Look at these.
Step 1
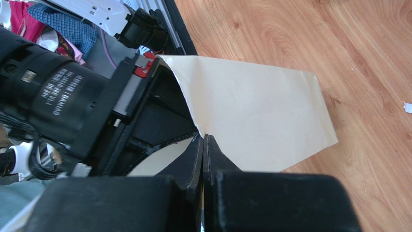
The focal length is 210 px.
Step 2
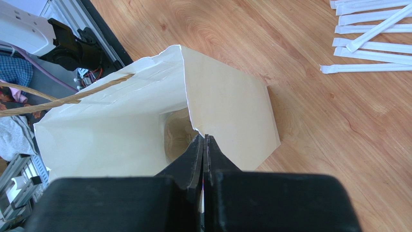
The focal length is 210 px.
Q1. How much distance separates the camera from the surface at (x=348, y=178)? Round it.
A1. 33 centimeters

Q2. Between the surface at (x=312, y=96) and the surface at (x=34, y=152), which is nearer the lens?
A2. The surface at (x=312, y=96)

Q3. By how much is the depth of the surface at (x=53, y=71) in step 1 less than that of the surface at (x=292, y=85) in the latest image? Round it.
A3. 24 centimeters

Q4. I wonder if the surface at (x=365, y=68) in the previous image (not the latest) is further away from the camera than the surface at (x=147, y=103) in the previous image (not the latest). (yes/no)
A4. Yes

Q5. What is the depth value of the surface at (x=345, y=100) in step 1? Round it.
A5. 36 centimeters

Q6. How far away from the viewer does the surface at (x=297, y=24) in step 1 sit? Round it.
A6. 41 centimeters

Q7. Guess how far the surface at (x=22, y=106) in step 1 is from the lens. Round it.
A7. 12 centimeters

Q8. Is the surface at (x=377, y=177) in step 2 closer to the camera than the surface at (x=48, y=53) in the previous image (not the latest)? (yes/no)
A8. No

